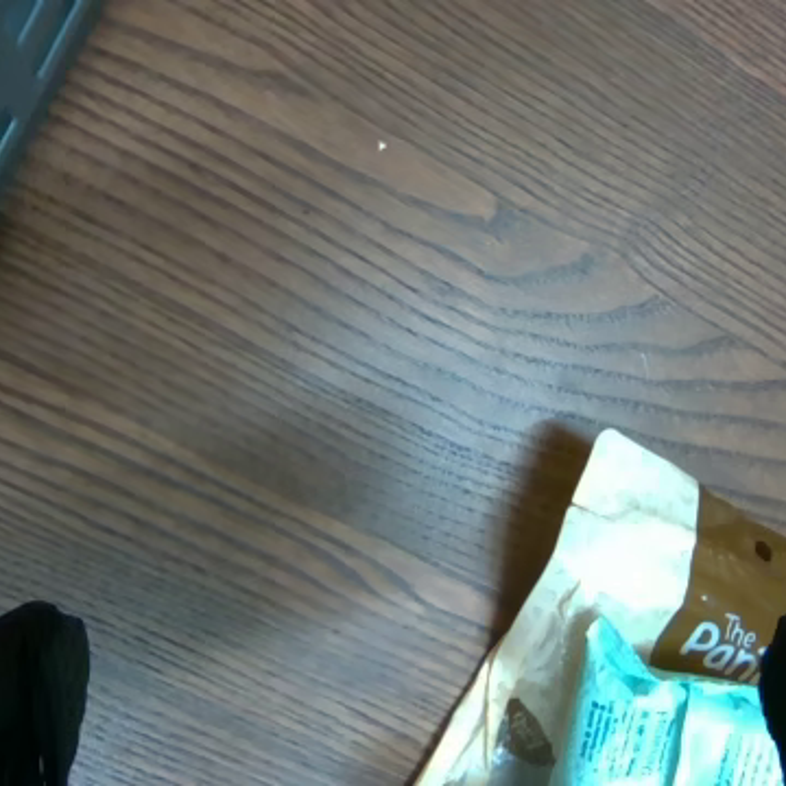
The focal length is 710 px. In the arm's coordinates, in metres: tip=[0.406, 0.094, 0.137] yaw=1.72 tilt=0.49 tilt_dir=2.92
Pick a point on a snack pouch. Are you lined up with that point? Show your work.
Snack pouch: pixel (664, 566)
Going straight down, the gripper lands at: (331, 491)
Gap right in the picture ≈ 0.099 m
Gap up in the picture ≈ -0.019 m
Picture right, in the arm's axes = (cos(yaw), sin(yaw)) = (cos(1.72), sin(1.72)) = (-0.149, 0.989)
Picture up, in the arm's axes = (-sin(yaw), cos(yaw)) = (-0.989, -0.149)
Move = gap right · picture right + gap up · picture up = 0.099 · (-0.149, 0.989) + (-0.019) · (-0.989, -0.149) = (0.004, 0.101) m
New position = tip + move = (0.406, 0.094) + (0.004, 0.101) = (0.410, 0.195) m
Distance to move = √(0.004² + 0.101²) = 0.101 m
Lined up (within 0.02 m)? 0.101 ≥ 0.02, so no
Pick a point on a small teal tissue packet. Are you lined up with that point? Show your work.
Small teal tissue packet: pixel (664, 732)
Going straight down, the gripper lands at: (331, 491)
Gap right in the picture ≈ 0.089 m
Gap up in the picture ≈ -0.061 m
Picture right, in the arm's axes = (cos(yaw), sin(yaw)) = (cos(1.72), sin(1.72)) = (-0.149, 0.989)
Picture up, in the arm's axes = (-sin(yaw), cos(yaw)) = (-0.989, -0.149)
Move = gap right · picture right + gap up · picture up = 0.089 · (-0.149, 0.989) + (-0.061) · (-0.989, -0.149) = (0.047, 0.097) m
New position = tip + move = (0.406, 0.094) + (0.047, 0.097) = (0.453, 0.191) m
Distance to move = √(0.047² + 0.097²) = 0.108 m
Lined up (within 0.02 m)? 0.108 ≥ 0.02, so no
